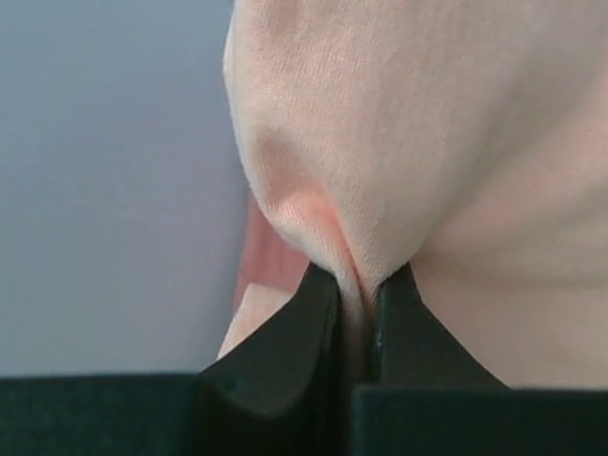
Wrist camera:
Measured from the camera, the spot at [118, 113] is 37.8 centimeters away.
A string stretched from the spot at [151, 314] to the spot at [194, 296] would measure 3.1 centimeters.
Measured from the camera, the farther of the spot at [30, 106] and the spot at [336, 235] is the spot at [30, 106].
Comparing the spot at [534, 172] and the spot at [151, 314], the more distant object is the spot at [151, 314].
